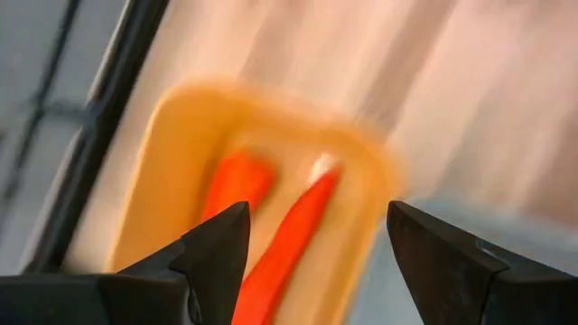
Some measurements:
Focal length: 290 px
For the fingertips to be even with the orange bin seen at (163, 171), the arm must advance 8 cm.
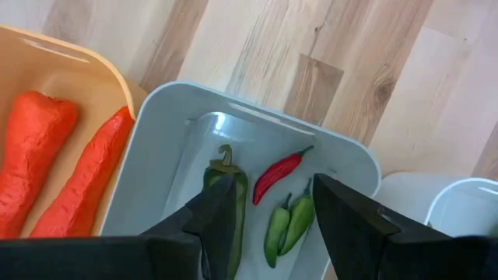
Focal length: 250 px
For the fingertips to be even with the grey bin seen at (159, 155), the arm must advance 7 cm.
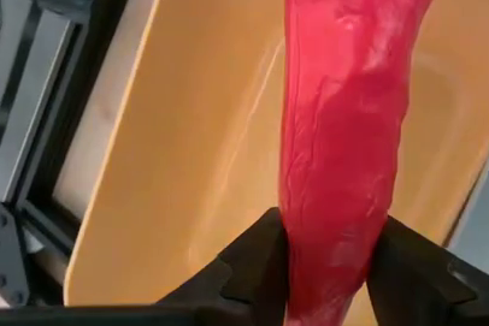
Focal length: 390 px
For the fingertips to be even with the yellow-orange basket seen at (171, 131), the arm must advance 9 cm.
